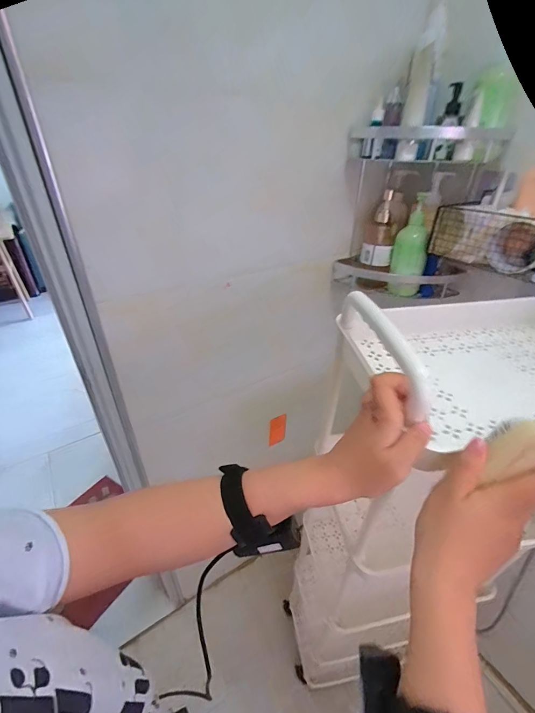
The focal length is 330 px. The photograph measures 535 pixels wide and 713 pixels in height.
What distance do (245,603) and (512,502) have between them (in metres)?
1.257

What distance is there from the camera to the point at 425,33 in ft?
2.196

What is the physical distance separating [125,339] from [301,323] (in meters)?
0.428

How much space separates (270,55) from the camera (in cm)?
41.0

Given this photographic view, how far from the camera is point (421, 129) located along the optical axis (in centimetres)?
62.7

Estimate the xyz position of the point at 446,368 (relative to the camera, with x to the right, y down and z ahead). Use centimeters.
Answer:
(25.2, 1.7, 46.9)

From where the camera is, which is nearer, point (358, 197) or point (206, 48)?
point (206, 48)

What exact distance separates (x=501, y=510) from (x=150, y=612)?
1288 mm

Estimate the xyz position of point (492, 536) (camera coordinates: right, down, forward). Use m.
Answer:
(0.181, 0.145, 0.268)

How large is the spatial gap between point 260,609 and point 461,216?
135.7cm

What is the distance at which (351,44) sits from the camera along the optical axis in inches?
21.33

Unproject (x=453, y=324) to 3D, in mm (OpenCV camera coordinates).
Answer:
(294, -50, 526)

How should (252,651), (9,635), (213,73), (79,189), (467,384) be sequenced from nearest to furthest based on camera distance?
(9,635)
(213,73)
(467,384)
(79,189)
(252,651)

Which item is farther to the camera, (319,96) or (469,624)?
(319,96)

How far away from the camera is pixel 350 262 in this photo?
33.61 inches

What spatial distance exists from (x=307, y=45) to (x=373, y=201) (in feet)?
1.295

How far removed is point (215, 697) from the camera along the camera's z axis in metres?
1.053

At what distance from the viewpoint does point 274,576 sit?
1.243m

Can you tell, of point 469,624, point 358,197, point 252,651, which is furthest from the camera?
point 252,651

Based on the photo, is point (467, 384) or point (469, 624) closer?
point (469, 624)

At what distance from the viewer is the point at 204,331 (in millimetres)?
780

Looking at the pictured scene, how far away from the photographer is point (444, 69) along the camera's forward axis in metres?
0.684

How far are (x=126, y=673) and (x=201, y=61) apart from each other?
51.8 cm
